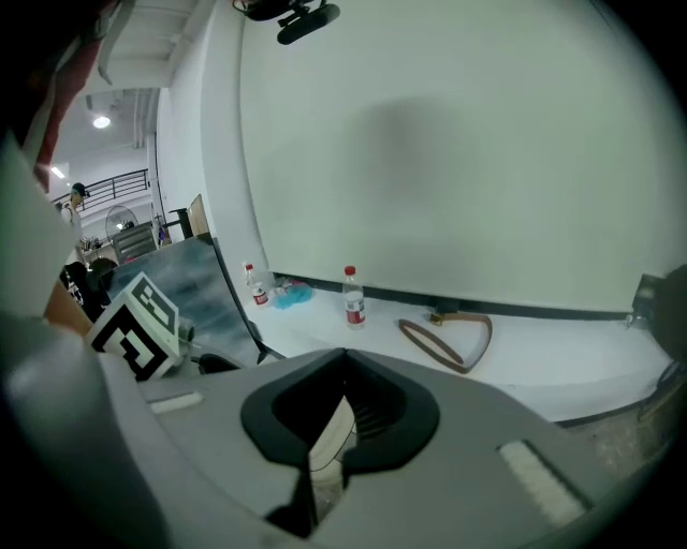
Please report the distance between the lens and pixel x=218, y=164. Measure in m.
~0.561 metres.
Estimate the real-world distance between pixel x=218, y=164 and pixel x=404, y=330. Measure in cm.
~106.0 centimetres.
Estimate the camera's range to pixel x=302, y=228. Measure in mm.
~638 millimetres.
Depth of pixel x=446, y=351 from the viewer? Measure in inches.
~15.0 inches.
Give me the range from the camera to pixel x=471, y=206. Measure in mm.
~337 millimetres.
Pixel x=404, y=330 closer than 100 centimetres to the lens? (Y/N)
Y.
